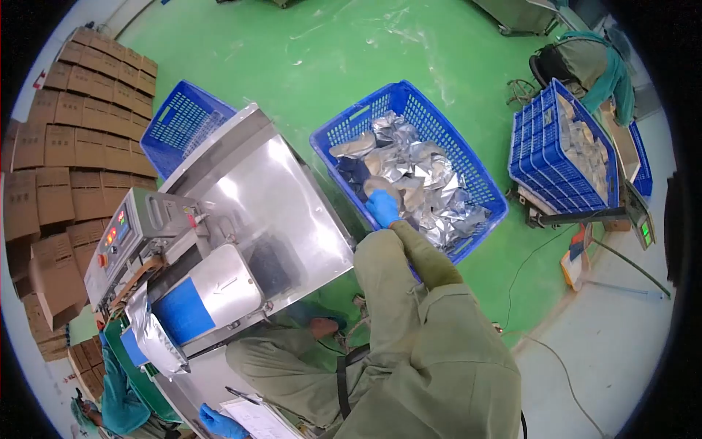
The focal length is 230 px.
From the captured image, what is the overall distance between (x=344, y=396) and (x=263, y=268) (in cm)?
40.4

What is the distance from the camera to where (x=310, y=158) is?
3.419ft

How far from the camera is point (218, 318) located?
43.6 centimetres

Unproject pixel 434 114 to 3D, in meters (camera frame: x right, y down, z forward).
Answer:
(0.326, -0.390, 0.643)

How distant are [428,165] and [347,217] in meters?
0.443

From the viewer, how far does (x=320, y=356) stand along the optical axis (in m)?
0.968

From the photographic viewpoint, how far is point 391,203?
667mm

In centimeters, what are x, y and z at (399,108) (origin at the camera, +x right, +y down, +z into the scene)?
(24.5, -48.3, 78.6)

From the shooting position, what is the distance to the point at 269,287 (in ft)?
1.843

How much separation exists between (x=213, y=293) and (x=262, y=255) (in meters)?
0.180

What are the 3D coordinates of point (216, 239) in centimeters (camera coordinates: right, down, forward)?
(-35.6, 3.1, 58.9)

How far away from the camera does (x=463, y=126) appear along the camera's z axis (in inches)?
38.87

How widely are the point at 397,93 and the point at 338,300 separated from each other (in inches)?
35.88

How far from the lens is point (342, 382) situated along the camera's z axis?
50.4 centimetres

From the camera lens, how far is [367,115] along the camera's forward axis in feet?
2.455

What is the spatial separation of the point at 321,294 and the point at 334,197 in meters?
0.455

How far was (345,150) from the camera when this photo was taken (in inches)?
33.74
